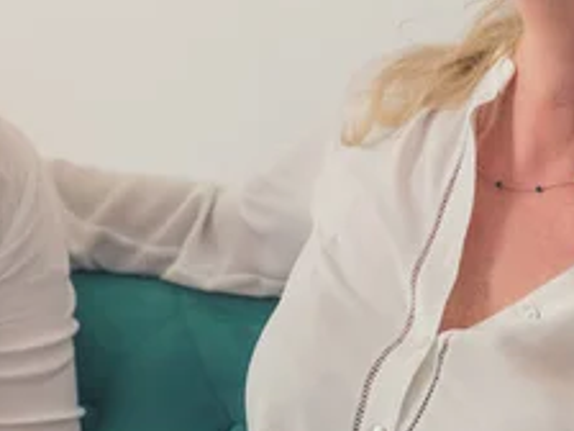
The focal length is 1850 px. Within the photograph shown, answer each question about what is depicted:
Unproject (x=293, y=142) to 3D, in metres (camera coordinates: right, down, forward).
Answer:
(0.01, -0.08, 2.03)

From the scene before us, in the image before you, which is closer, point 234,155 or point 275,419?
point 275,419

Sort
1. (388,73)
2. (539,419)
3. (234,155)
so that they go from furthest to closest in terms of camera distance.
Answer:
(234,155) → (388,73) → (539,419)

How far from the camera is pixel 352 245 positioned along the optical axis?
1.69 m

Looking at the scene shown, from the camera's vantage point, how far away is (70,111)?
2.22 metres

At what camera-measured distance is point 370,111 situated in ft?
5.80

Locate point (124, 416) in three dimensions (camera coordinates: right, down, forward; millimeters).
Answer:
(-163, 201, 1866)

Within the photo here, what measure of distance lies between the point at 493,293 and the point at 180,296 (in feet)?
1.23

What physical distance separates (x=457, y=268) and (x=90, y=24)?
720mm

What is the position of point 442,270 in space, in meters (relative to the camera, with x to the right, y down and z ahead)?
(0.13, 0.05, 1.63)

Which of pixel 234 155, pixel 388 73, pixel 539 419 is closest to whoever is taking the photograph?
pixel 539 419

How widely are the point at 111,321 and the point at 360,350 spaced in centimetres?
33

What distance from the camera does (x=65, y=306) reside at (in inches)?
69.9

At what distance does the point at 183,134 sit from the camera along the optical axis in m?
2.15

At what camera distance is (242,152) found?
212 cm

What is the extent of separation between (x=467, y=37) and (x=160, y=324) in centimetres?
42

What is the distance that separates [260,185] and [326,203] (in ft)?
0.50

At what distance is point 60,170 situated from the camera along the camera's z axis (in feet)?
6.31

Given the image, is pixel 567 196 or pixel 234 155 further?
pixel 234 155

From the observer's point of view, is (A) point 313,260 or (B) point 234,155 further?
(B) point 234,155

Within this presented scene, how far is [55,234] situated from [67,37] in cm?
48

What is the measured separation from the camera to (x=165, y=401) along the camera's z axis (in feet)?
6.11

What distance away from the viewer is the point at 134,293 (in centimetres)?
188
